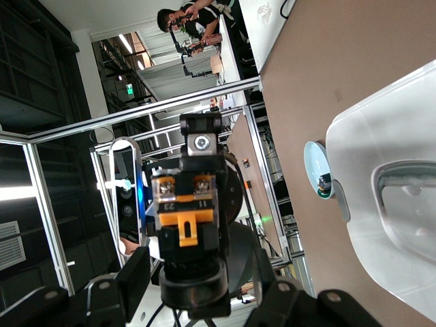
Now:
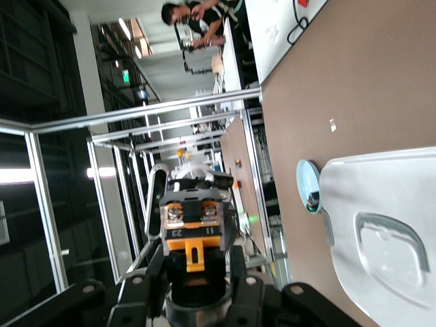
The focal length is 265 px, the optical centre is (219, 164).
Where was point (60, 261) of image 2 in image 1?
[67, 273]
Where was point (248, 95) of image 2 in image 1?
[248, 85]
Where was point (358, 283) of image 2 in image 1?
[385, 261]
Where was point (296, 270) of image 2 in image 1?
[315, 267]
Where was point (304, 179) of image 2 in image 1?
[312, 163]
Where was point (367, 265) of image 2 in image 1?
[395, 235]
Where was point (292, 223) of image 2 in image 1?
[306, 216]
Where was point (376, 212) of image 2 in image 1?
[399, 161]
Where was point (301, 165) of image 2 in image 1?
[308, 148]
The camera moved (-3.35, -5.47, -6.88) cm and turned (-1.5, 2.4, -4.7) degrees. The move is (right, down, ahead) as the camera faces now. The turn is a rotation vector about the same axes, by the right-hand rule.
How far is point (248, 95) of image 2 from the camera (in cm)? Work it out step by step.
Same point in image 1: (248, 85)
Lens distortion: small
Corrected for the turn = (248, 85) rotated by (1.5, -2.4, 4.7) degrees = (244, 80)
Disparity in y = 80 - 95 = -15 px
Pixels from centre = 80 - 164 = -84 px
Depth = (focal length · move down - pixels from centre · move ahead) / disparity = (265 · (-5.47) - (-84) · (-6.88)) / (-15) = (-1449.55 - 577.92) / (-15) = -2027.47 / (-15) = 135.2 cm
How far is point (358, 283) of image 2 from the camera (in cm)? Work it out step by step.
Same point in image 1: (385, 261)
Lens distortion: small
Corrected for the turn = (385, 261) rotated by (1.5, -2.4, 4.7) degrees = (361, 263)
Disparity in y = 263 - 283 = -20 px
Pixels from centre = 263 - 164 = 99 px
Depth = (focal length · move down - pixels from centre · move ahead) / disparity = (265 · (-5.47) - 99 · (-6.88)) / (-20) = (-1449.55 - (-681.12)) / (-20) = -768.43 / (-20) = 38.4 cm
